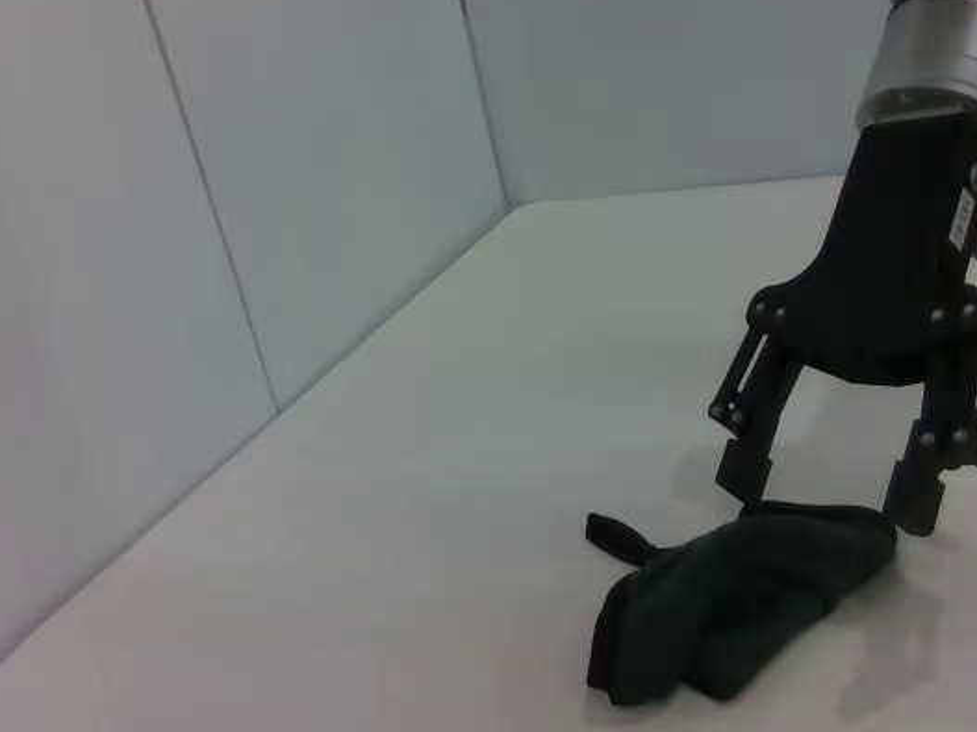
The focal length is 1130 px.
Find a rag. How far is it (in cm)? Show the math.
Pixel: (720, 601)
Endpoints: (737, 518), (745, 687)
Size in pixels = sqrt((745 - 737)**2 + (687 - 518)**2) = 169 px
Physical size ~ 6.0 cm
Depth = focal length * physical size / size in pixels = 1130 * 6.0 / 169 = 40.1 cm
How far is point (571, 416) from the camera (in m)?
0.65
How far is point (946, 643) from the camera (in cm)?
41.8
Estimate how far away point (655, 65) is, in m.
0.94
